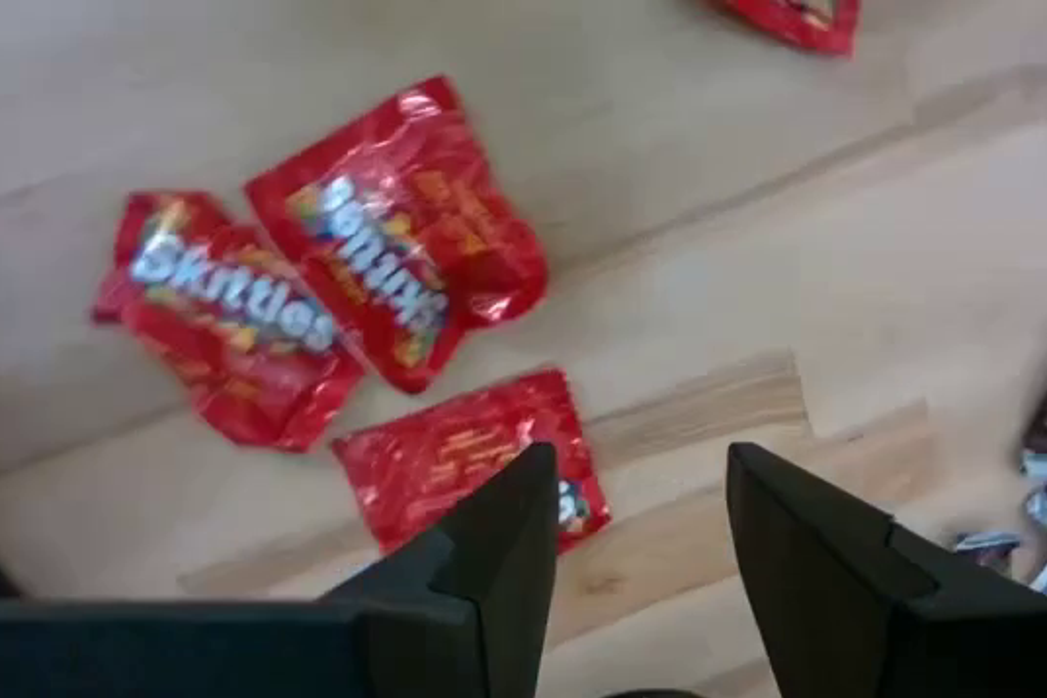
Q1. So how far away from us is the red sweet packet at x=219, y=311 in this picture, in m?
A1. 0.184

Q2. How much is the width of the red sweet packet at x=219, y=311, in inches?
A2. 1.7

